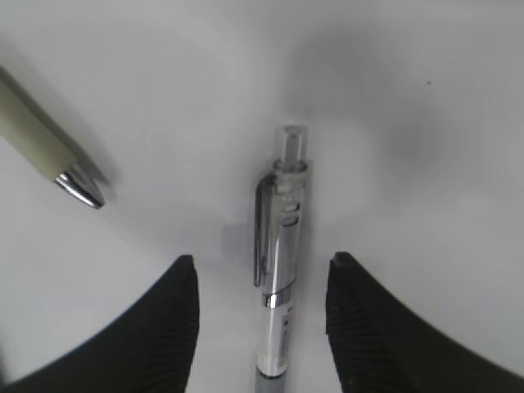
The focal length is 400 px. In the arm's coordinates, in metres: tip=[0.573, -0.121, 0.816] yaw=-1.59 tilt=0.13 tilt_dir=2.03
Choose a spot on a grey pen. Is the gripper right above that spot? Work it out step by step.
Grey pen: pixel (278, 245)
Spot straight below the gripper: (264, 234)
Gap right in the image ~ 0.005 m
Gap up in the image ~ -0.003 m
Image right, in the arm's axes = (cos(yaw), sin(yaw)) = (cos(-1.59), sin(-1.59)) = (-0.019, -1.000)
Image up, in the arm's axes = (-sin(yaw), cos(yaw)) = (1.000, -0.019)
Move = gap right * image right + gap up * image up = 0.005 * (-0.019, -1.000) + (-0.003) * (1.000, -0.019) = (-0.003, -0.005) m
New position = tip + move = (0.573, -0.121) + (-0.003, -0.005) = (0.570, -0.126) m
Distance to move = sqrt((-0.003)**2 + (-0.005)**2) = 0.006 m
Lined up (within 0.02 m)? 0.006 < 0.02, so yes
